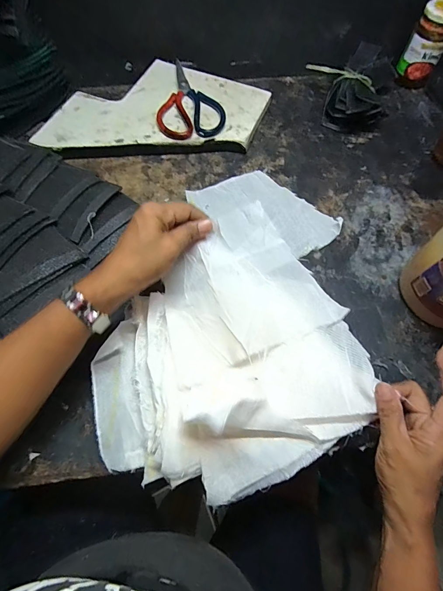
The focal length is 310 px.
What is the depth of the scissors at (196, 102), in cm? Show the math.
Edge pixels: (177, 58), (177, 140)
Physical size across the line of sight ≈ 13.3 cm
Apparent size = 140 - 58 = 82 px
Depth = focal length × physical size / apparent size = 310 × 13.3 / 82 = 50.3 cm
